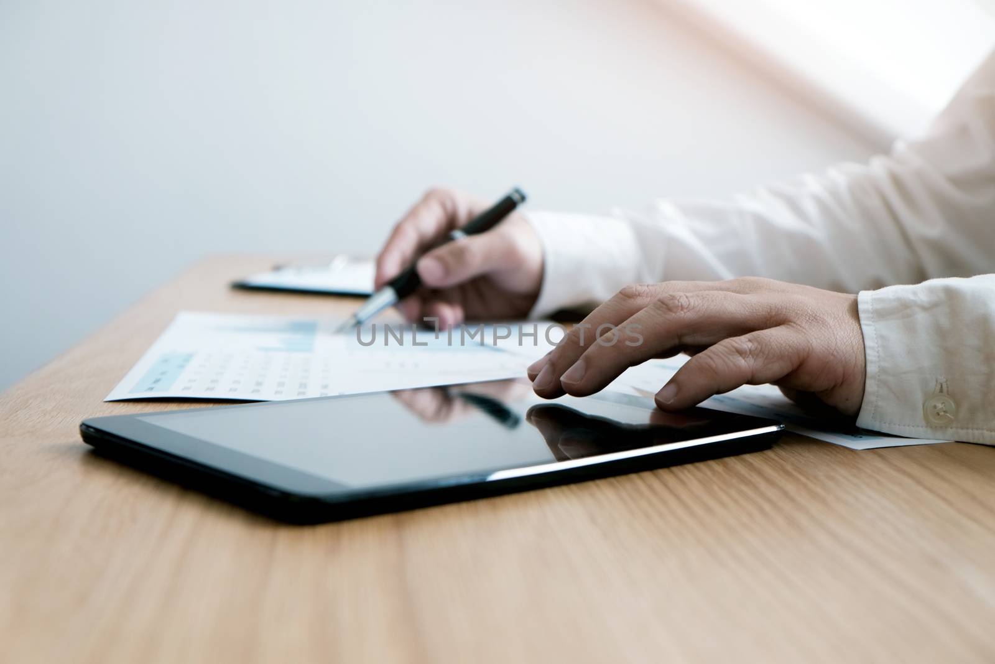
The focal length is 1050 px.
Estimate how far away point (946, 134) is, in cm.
70.9
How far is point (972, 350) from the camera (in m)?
0.45
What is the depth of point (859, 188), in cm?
73.6
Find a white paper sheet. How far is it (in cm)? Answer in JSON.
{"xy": [316, 360], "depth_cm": 53.7}
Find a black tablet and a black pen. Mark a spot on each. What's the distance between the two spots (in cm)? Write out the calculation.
Black tablet: pixel (413, 444), depth ≈ 39.0 cm
Black pen: pixel (411, 274), depth ≈ 68.4 cm
Gap across the image ≈ 8.3 cm
Depth gap = 68.4 − 39.0 = 29.4 cm
Distance = √(gap across the image² + depth gap²) = √(8.3² + 29.4²) = 30.5 cm
